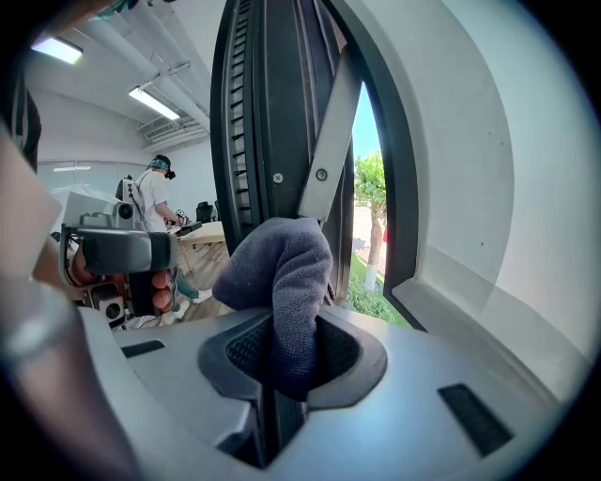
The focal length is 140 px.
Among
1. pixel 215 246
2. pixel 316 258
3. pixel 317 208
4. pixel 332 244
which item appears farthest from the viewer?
pixel 215 246

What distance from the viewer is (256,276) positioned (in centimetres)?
10.6

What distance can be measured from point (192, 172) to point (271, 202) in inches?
173.56

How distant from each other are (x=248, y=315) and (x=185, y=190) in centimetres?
456.3

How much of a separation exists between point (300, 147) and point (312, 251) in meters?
0.093

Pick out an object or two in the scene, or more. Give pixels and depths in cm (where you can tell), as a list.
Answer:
- slanting metal stay [330, 145]: 11.8 cm
- cloth [280, 272]

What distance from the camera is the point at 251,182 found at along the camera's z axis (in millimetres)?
130

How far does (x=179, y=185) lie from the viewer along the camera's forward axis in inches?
124.24

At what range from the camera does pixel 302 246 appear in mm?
104

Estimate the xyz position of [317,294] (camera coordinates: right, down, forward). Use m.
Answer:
(0.014, 0.041, 0.094)

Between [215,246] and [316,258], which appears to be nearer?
[316,258]

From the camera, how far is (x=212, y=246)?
2.897 metres

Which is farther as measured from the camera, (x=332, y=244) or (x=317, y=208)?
(x=332, y=244)

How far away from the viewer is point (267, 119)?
103 millimetres

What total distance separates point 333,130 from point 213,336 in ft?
0.578

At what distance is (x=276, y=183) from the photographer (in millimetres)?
123

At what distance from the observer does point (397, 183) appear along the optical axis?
11.6 centimetres

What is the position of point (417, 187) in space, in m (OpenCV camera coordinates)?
(0.124, -0.049, 0.118)
